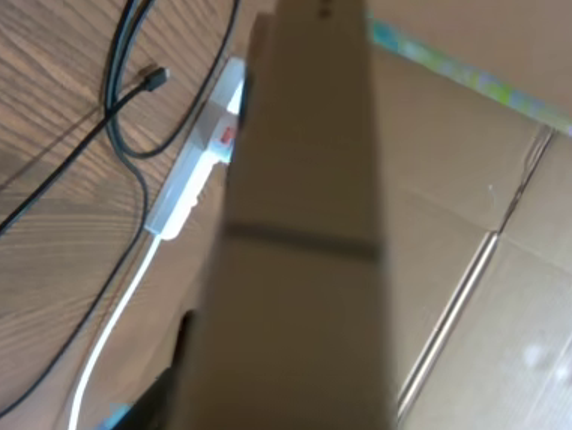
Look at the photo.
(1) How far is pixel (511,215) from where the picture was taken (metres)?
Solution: 0.899
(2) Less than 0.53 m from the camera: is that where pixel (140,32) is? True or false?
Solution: True.
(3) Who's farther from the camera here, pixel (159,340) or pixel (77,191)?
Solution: pixel (159,340)
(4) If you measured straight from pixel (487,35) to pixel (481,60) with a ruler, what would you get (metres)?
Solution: 0.086
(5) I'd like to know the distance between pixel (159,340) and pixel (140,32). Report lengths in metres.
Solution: 0.654
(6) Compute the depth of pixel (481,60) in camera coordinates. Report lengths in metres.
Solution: 0.825
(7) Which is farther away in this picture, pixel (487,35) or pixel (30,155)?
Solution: pixel (487,35)
